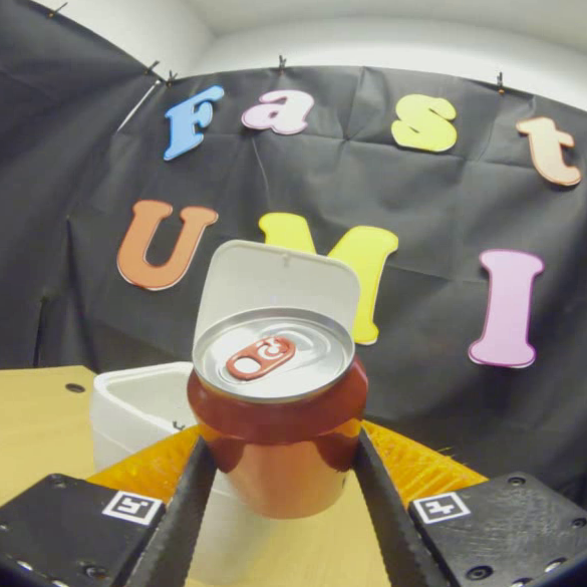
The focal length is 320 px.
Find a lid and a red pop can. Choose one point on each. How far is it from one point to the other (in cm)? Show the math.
Lid: at (261, 275), depth ≈ 38.3 cm
Red pop can: at (279, 375), depth ≈ 9.3 cm
Difference across the image ≈ 5.1 cm
Depth difference = 38.3 − 9.3 = 29.0 cm
Straight-line distance = √(difference across the image² + depth difference²) = √(5.1² + 29.0²) = 29.4 cm
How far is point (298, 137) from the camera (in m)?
0.867
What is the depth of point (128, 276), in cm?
89.3
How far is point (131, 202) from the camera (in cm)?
97.9
